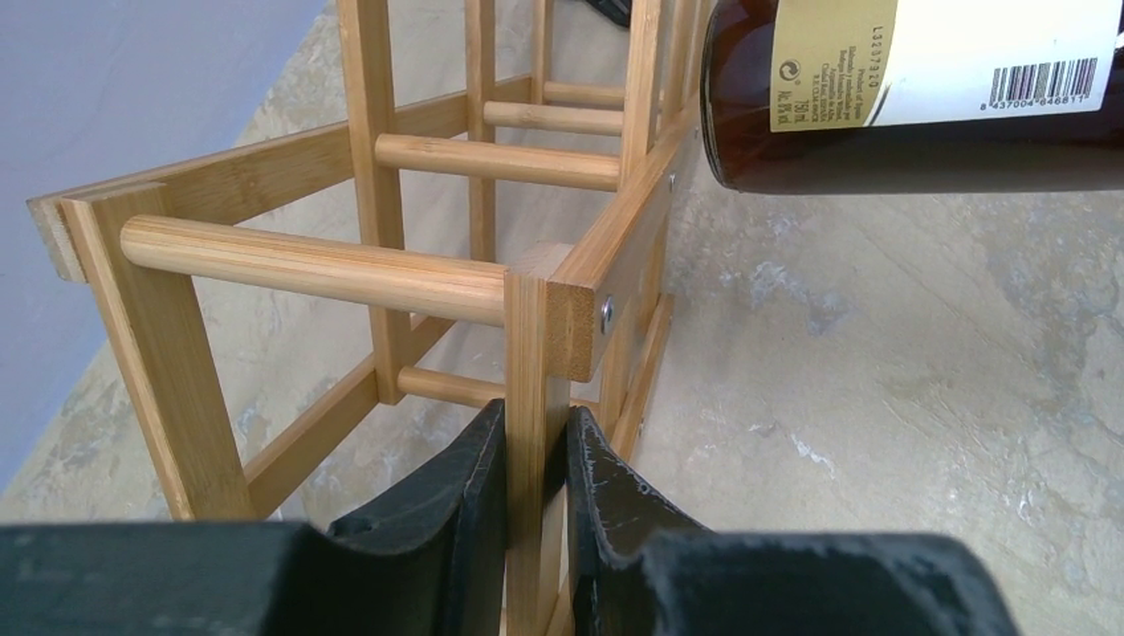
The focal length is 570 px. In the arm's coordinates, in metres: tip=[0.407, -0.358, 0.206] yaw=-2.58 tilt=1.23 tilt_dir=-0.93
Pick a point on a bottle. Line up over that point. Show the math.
Bottle: pixel (872, 96)
Going straight down, the gripper lands at: (540, 414)
Gap right in the picture ≈ 0.097 m
Gap up in the picture ≈ 0.092 m
Picture right, in the arm's axes = (cos(yaw), sin(yaw)) = (cos(-2.58), sin(-2.58)) = (-0.846, -0.533)
Picture up, in the arm's axes = (-sin(yaw), cos(yaw)) = (0.533, -0.846)
Move = gap right × picture right + gap up × picture up = 0.097 × (-0.846, -0.533) + 0.092 × (0.533, -0.846) = (-0.033, -0.130) m
Goal = tip + move = (0.407, -0.358) + (-0.033, -0.130) = (0.374, -0.488) m
Length of the move = √((-0.033)² + (-0.130)²) = 0.134 m
Lined up already (within 0.02 m)? 0.134 ≥ 0.02, so no
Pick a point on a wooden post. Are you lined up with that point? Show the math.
Wooden post: pixel (146, 297)
Going straight down, the gripper lands at: (540, 414)
Gap right in the picture ≈ -0.089 m
Gap up in the picture ≈ 0.023 m
Picture right, in the arm's axes = (cos(yaw), sin(yaw)) = (cos(-2.58), sin(-2.58)) = (-0.846, -0.533)
Picture up, in the arm's axes = (-sin(yaw), cos(yaw)) = (0.533, -0.846)
Move = gap right × picture right + gap up × picture up = -0.089 × (-0.846, -0.533) + 0.023 × (0.533, -0.846) = (0.088, 0.028) m
Goal = tip + move = (0.407, -0.358) + (0.088, 0.028) = (0.495, -0.330) m
Length of the move = √(0.088² + 0.028²) = 0.092 m
Lined up (within 0.02 m)? 0.092 ≥ 0.02, so no
